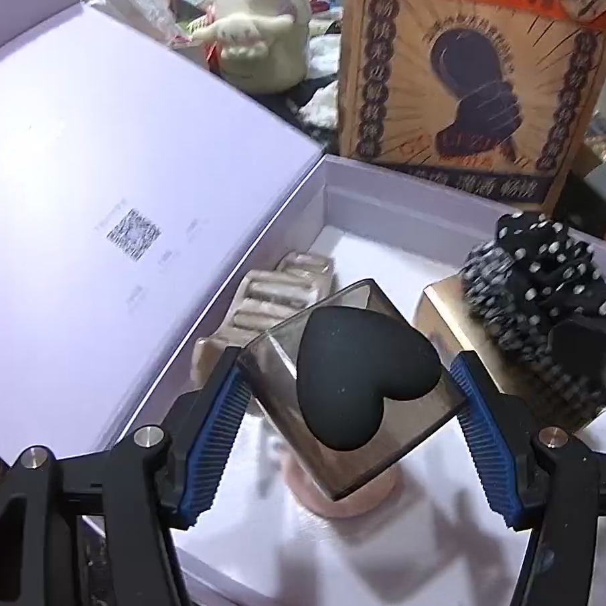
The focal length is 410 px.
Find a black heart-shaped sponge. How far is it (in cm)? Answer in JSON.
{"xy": [357, 359], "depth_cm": 8.8}
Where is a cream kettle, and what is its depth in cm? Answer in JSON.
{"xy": [260, 11], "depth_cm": 31.1}
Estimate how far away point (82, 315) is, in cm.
13.8
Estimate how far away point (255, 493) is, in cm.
16.3
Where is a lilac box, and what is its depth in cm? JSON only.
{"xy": [55, 199], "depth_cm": 15.2}
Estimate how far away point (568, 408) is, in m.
0.151
